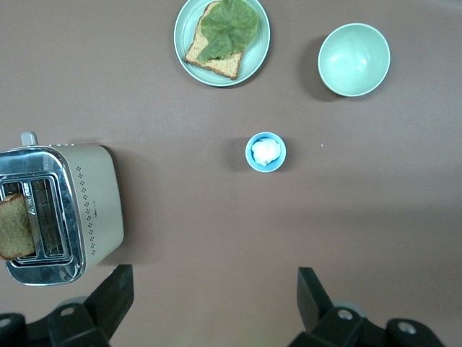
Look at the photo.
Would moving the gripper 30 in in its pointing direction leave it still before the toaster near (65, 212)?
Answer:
No.
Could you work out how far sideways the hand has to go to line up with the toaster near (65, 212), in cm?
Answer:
left: 28.3
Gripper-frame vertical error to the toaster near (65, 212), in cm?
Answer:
down: 2.9
